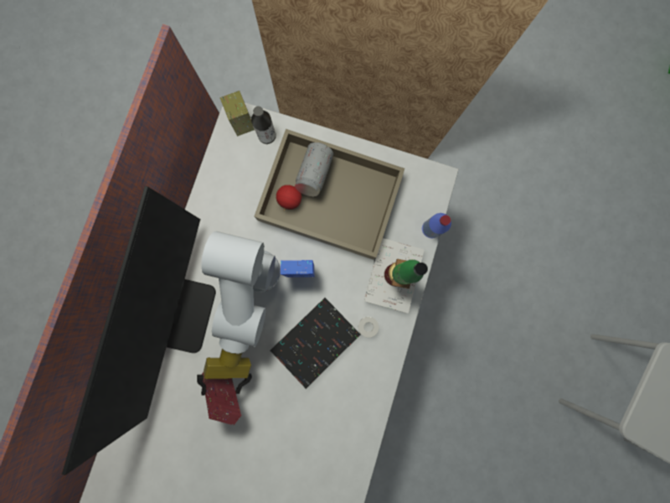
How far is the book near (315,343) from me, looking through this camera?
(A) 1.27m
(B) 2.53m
(A)

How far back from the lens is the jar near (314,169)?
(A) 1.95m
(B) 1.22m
(B)

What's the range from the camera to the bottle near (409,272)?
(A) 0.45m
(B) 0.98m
(B)

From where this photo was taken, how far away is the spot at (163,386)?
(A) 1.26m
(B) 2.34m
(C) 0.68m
(A)

